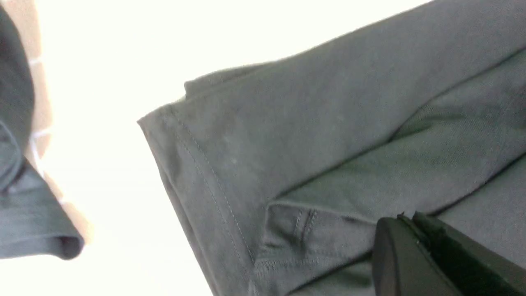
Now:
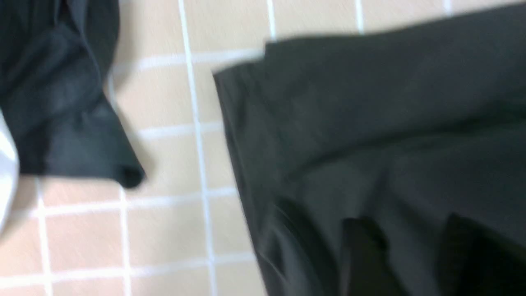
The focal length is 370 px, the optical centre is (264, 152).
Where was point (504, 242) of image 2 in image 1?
on the gripper
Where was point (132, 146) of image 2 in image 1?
[65, 211]
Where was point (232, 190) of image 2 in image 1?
[178, 234]
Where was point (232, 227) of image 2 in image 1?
[185, 272]
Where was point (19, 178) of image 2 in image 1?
out of view
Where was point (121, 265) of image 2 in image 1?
out of view
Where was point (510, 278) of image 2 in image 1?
on the gripper
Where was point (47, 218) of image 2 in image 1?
out of view
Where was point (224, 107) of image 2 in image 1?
[154, 153]
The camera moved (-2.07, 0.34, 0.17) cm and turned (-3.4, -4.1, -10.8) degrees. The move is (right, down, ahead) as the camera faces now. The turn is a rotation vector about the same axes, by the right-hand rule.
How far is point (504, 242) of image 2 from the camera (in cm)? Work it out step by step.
Same point in image 1: it moves with the camera, so can't triangulate
Depth ~ 9.6 cm
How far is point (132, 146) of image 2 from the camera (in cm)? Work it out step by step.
Same point in image 1: (65, 211)
Lens distortion: small
Without the rotation = (65, 211) rotated by (3.4, 4.1, 10.8) degrees = (94, 153)
Shift in x = 94 - 132 = -38 px
Pixels from centre = 94 - 264 = -170 px
Depth = (focal length * move right - pixels from centre * move ahead) / shift = (370 * (-2.07) - (-170) * 0.17) / (-38) = (-765.9 - (-28.9)) / (-38) = -737 / (-38) = 19.4 cm
